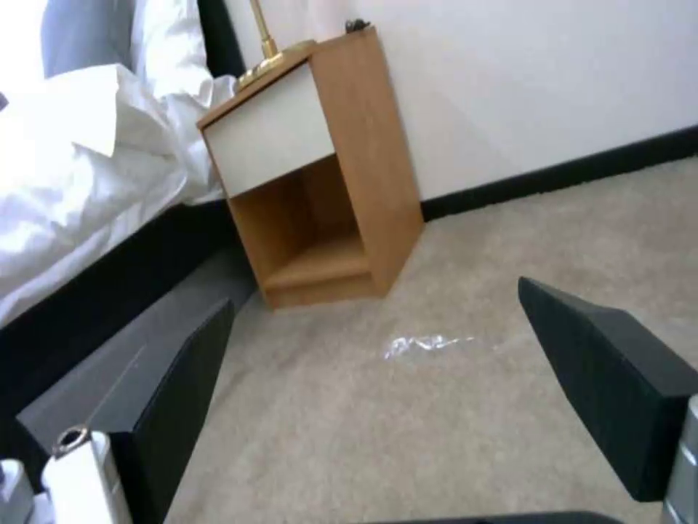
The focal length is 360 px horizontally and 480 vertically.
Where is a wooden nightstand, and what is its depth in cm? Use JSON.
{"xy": [306, 146], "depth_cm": 77.0}
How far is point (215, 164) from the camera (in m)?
0.921
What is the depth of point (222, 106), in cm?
83.9
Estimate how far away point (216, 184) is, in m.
0.952
